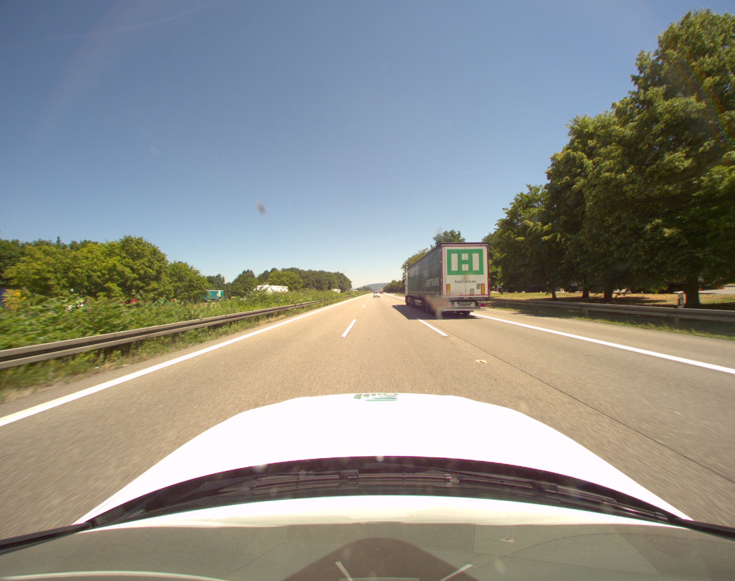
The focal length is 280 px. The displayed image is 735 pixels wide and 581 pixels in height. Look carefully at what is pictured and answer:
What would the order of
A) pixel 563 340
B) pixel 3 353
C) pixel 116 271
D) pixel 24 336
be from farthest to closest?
pixel 116 271
pixel 563 340
pixel 24 336
pixel 3 353

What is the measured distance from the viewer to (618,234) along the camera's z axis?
46.7 feet

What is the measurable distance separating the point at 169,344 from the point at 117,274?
1479 inches

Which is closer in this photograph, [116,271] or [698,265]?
[698,265]

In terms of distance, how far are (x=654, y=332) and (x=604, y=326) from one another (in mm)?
1667

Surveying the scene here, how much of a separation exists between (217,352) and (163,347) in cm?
171

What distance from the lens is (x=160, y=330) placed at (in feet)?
26.1

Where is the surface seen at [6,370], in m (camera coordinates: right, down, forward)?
(-6.51, 1.43, 4.89)

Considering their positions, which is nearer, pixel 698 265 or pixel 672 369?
pixel 672 369

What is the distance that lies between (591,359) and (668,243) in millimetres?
13687

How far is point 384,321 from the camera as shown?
14.0m

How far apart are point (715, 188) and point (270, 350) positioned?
18.3 metres

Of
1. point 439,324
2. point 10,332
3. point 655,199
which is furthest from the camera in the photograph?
point 655,199

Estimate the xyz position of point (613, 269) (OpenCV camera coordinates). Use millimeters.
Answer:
(13428, -1055, 15348)

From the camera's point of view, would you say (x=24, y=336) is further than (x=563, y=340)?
No

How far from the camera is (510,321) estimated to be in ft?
42.5

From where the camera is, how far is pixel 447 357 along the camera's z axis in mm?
6265

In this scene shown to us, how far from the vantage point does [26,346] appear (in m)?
5.12

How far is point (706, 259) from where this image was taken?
1199 centimetres

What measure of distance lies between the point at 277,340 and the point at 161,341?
10.6ft

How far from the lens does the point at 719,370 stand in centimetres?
484

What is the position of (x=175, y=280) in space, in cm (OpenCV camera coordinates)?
(-3550, -147, 4955)

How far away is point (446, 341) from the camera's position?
8117mm
